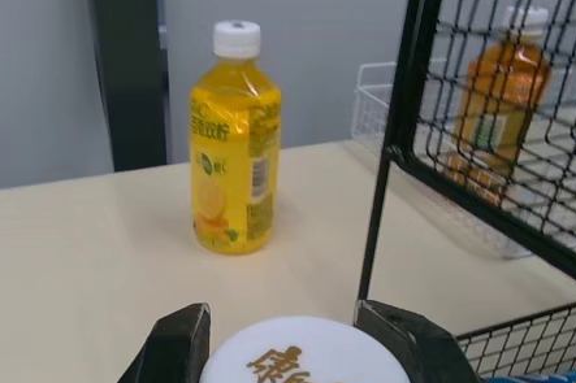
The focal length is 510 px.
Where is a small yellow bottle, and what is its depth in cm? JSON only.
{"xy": [234, 100], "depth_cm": 33.3}
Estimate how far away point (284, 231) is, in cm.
42.1
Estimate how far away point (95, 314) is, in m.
0.330
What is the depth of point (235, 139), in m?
0.340
